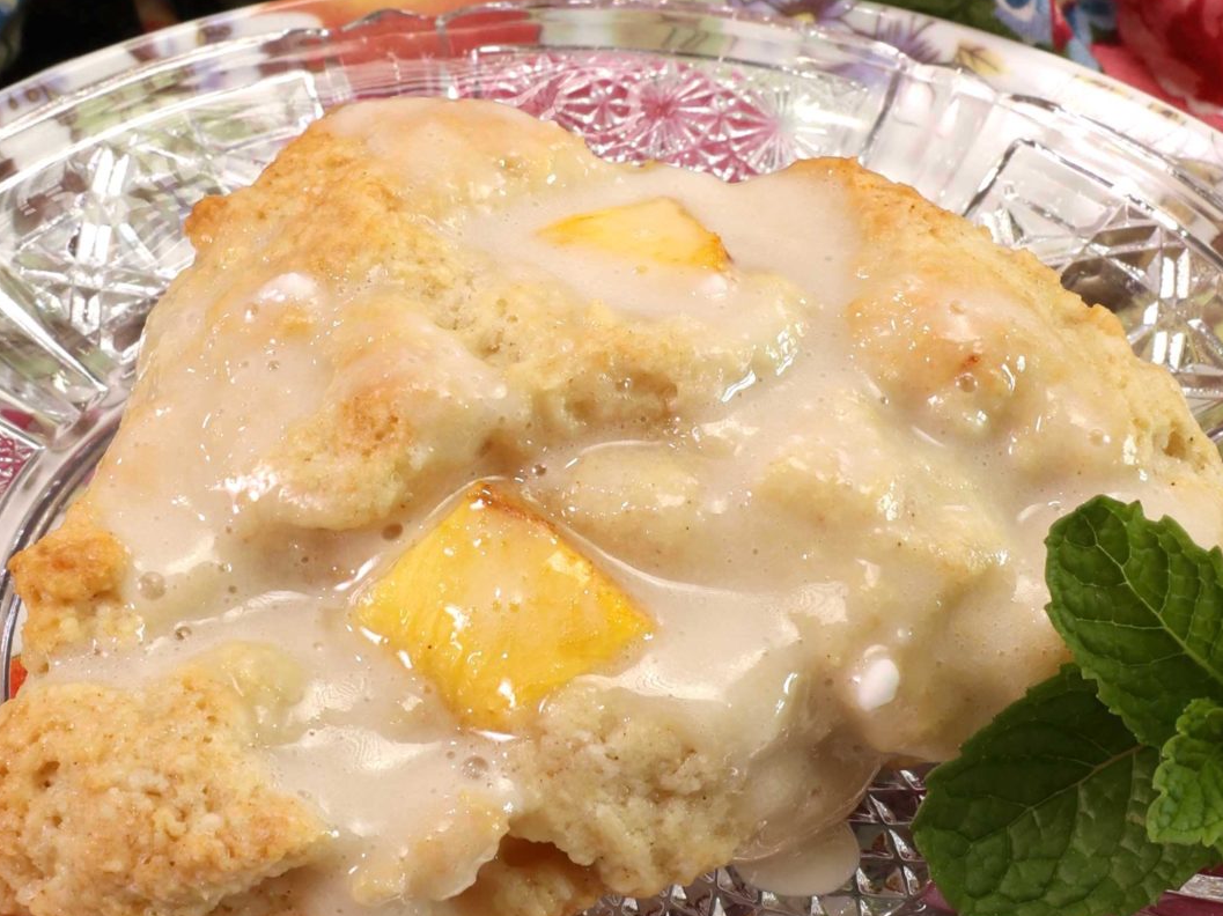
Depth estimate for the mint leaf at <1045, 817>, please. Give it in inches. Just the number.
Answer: 15.0
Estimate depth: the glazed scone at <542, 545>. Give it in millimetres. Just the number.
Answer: 383
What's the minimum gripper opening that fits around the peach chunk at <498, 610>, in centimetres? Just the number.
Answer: 2.4
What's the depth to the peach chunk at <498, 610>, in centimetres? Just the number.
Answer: 37.8
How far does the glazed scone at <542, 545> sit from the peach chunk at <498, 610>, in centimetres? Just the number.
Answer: 0.8
